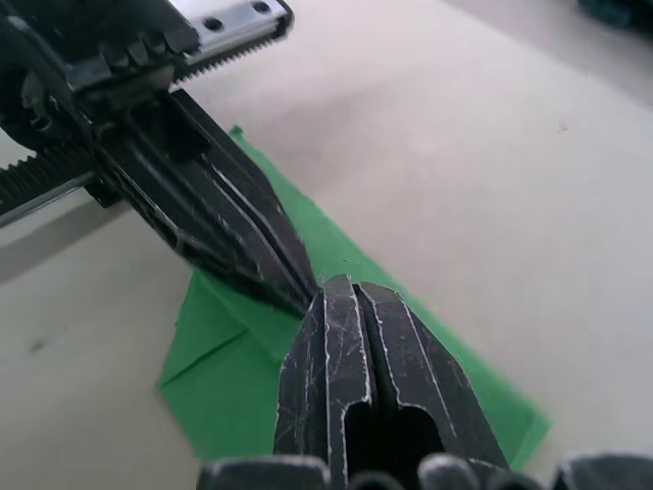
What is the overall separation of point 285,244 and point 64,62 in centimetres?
6.8

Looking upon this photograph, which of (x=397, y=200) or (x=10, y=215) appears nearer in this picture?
(x=10, y=215)

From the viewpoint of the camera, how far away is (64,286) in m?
0.12

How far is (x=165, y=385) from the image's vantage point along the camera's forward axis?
0.357 ft

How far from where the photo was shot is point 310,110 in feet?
0.62

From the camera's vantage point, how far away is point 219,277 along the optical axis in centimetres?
11.1

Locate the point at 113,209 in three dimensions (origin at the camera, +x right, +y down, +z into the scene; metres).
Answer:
(-0.075, -0.011, 0.140)

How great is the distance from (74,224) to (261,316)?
7.7cm

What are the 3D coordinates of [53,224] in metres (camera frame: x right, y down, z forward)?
(-0.094, -0.006, 0.136)

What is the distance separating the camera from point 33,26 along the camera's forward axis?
9.4cm

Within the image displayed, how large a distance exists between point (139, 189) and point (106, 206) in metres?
0.04

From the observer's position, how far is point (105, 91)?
0.10m

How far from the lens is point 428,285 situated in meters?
0.14

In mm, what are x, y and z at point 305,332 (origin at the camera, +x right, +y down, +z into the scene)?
(-4, 16, 73)

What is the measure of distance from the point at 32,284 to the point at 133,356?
0.04m

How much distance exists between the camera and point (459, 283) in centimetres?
14.1

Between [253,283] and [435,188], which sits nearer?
[253,283]

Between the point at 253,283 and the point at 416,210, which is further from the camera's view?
the point at 416,210

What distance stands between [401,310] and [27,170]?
11.1 centimetres

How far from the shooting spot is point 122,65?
99 mm
